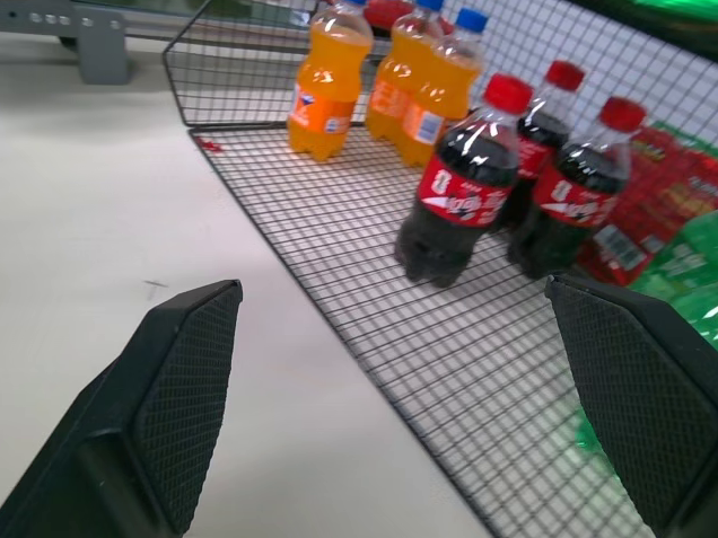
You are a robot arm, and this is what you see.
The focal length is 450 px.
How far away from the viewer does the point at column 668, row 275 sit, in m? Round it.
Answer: Somewhere near 0.34 meters.
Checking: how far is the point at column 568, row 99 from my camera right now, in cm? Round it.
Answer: I'd say 39 centimeters.
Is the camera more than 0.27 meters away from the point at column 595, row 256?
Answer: Yes.
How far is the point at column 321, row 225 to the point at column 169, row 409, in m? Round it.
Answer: Best guess: 0.32 meters.
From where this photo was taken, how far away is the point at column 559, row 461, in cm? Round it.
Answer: Approximately 27 centimeters.
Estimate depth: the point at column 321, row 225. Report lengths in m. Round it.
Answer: About 0.38 meters from the camera.
